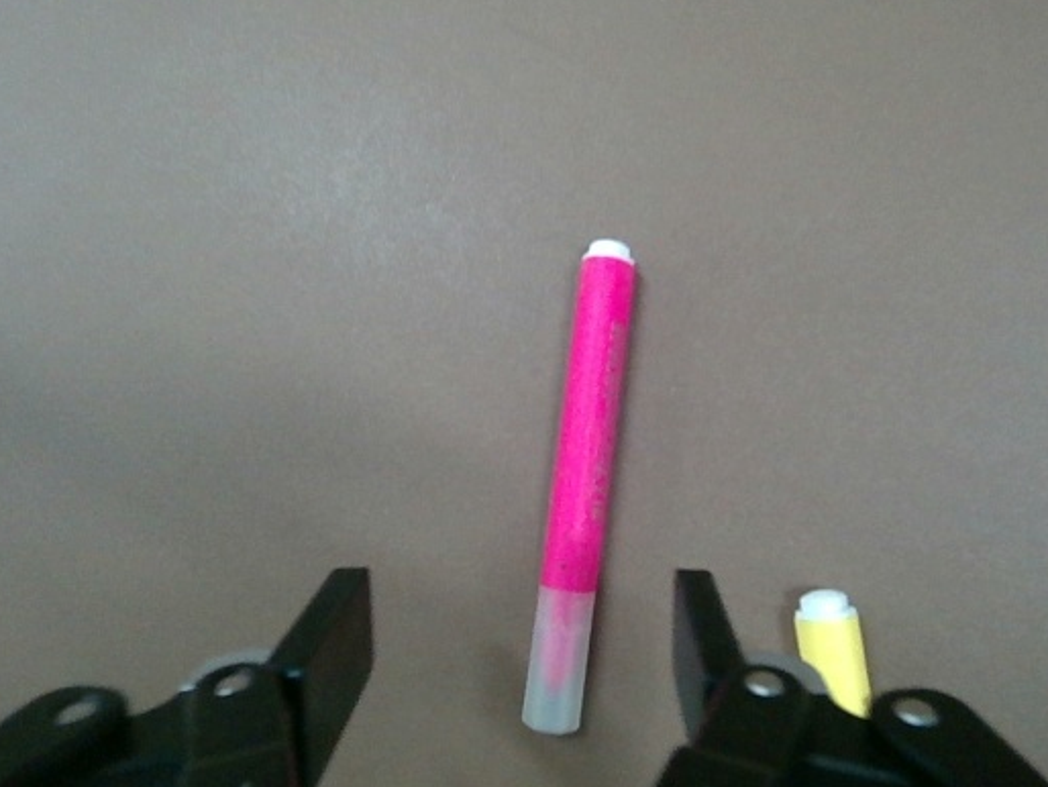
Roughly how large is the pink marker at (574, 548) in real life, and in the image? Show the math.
True size ≈ 13.3 cm
Opposite edges: (551, 732), (613, 240)
Apparent size = √((613 − 551)² + (732 − 240)²) = 496 px
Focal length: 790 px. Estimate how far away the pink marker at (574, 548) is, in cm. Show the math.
Depth = focal length × true size ÷ apparent size = 790 × 13.3 ÷ 496 = 21.2 cm
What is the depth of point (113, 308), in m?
0.257
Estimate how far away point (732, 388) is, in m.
0.222
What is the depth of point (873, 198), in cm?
22.7
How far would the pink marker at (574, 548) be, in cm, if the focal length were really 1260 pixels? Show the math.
Depth = focal length × true size ÷ apparent size = 1260 × 13.3 ÷ 496 = 33.8 cm
